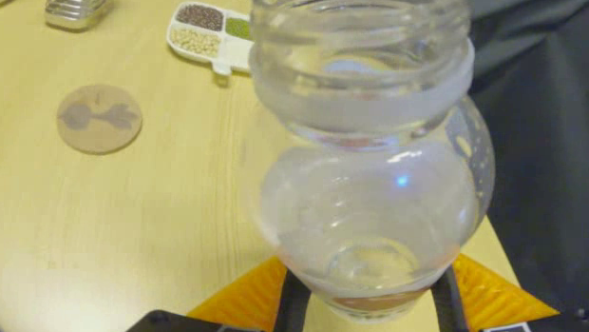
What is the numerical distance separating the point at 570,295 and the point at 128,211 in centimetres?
104.2

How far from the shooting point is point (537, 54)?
2.228 ft

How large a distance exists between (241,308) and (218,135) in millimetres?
234

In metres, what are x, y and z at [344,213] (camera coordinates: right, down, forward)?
(0.011, 0.013, 0.073)

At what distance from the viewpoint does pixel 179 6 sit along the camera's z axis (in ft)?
1.297

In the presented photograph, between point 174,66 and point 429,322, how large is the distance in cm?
42.2

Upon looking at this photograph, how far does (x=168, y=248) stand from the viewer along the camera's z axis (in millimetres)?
217

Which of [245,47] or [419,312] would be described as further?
[245,47]

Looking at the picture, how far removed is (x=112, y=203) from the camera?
216 millimetres

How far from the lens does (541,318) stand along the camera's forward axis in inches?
2.35

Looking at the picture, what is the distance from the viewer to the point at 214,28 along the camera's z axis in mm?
398

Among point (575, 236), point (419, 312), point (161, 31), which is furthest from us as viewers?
point (575, 236)

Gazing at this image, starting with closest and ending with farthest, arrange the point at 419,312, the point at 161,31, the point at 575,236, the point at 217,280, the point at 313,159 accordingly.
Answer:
the point at 313,159, the point at 217,280, the point at 419,312, the point at 161,31, the point at 575,236

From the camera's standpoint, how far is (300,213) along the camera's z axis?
7.6 centimetres

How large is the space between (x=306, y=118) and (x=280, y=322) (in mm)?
75

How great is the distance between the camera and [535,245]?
0.689 m

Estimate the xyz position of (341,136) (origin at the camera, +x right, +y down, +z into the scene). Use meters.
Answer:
(0.009, -0.007, 0.062)

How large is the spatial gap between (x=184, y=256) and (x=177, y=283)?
0.083 ft

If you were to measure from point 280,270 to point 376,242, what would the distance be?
63mm

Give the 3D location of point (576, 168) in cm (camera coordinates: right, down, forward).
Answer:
(74.9, 3.3, 59.1)

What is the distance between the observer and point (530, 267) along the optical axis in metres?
0.695

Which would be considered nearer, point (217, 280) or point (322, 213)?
point (322, 213)

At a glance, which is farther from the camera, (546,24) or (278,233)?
(546,24)
